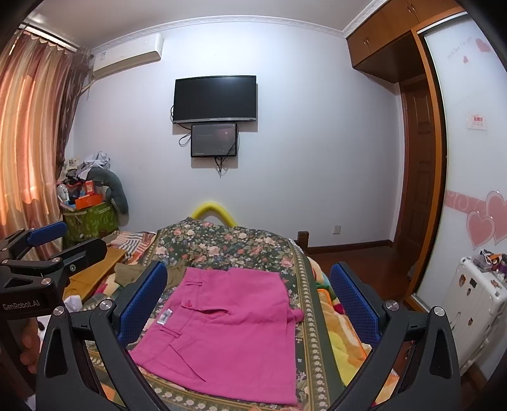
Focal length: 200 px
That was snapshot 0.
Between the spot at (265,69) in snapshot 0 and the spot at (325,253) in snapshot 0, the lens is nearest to the spot at (265,69) in snapshot 0.
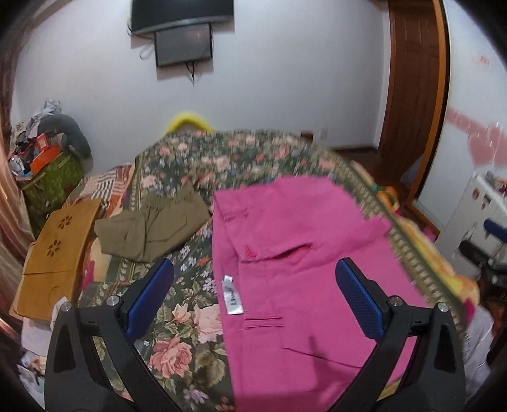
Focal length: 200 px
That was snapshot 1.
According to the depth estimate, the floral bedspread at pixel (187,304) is 24 centimetres from the camera.
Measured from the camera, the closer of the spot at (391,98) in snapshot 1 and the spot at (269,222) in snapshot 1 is the spot at (269,222) in snapshot 1.
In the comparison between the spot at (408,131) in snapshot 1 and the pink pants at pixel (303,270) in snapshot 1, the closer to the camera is the pink pants at pixel (303,270) in snapshot 1.
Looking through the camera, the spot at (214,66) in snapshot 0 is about 144 centimetres away.
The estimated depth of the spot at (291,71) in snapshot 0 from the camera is 148 centimetres.
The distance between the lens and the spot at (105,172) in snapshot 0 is 145 centimetres.
